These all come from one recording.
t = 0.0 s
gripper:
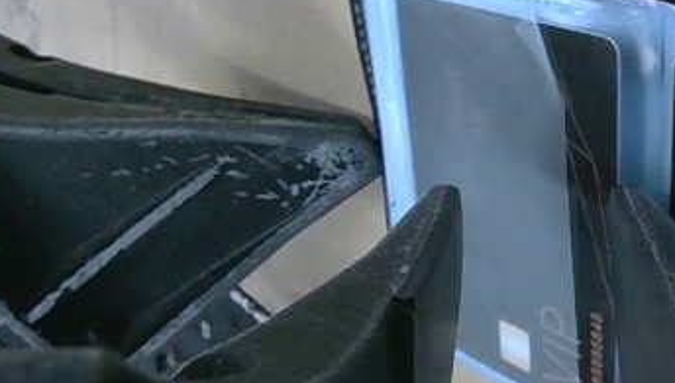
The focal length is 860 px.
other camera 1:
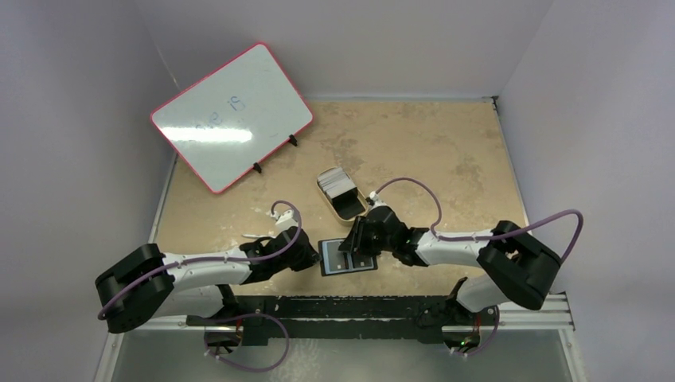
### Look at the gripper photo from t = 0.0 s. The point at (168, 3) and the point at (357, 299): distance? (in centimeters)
20.6 cm

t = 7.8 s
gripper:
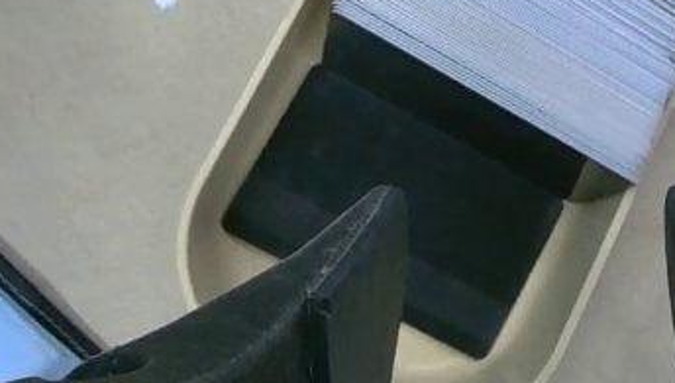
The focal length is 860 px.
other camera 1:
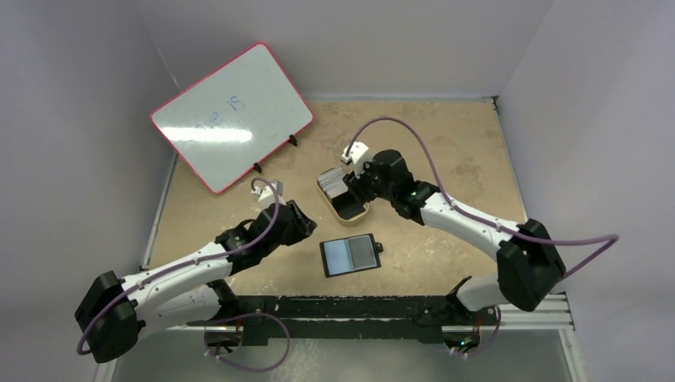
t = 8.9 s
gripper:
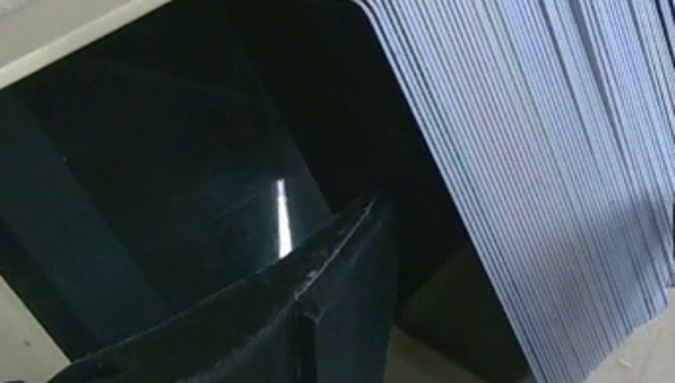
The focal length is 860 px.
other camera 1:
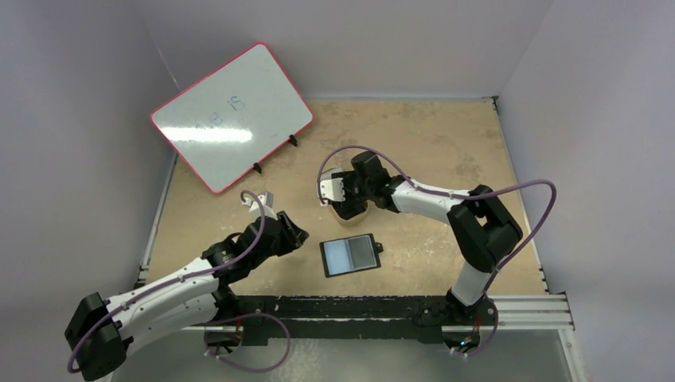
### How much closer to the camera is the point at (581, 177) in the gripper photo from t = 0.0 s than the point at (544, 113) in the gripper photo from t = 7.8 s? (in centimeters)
4.8 cm

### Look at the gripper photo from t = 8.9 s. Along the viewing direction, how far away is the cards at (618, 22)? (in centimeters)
12.8 cm

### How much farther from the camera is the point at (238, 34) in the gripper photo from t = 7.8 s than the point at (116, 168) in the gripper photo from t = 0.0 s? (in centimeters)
6.4 cm

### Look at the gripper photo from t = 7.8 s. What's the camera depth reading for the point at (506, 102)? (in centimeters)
19.9 cm

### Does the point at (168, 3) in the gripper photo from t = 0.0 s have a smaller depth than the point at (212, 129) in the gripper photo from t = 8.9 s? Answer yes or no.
No

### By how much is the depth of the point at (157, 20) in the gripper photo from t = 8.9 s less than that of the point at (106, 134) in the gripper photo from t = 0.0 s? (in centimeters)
2.6 cm

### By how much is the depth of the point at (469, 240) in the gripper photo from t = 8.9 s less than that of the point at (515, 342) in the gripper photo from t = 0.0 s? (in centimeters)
5.3 cm

